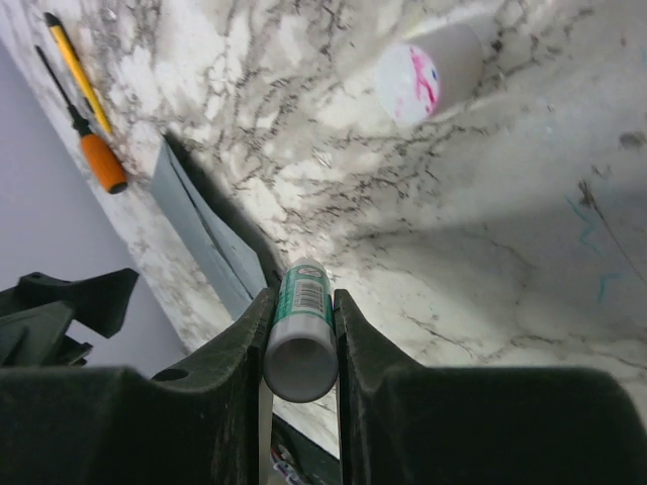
[request] Estimate how far from the lens pixel (x=607, y=325) is.
[reply] 111 millimetres.
[request] Which one is farther, camera-wise: pixel (x=180, y=118) or pixel (x=160, y=377)?
[reply] Pixel (x=180, y=118).
[request] What is the distance between the camera and pixel (x=287, y=374)?
[reply] 105 millimetres.
[request] Distance from camera: which is greater, pixel (x=24, y=321) or pixel (x=513, y=186)?
[reply] Pixel (x=24, y=321).
[request] camera to pixel (x=425, y=358) distance pls
[reply] 185 millimetres.
[request] Please determine how far apart pixel (x=180, y=118) and pixel (x=287, y=374) are.
[reply] 206 millimetres.
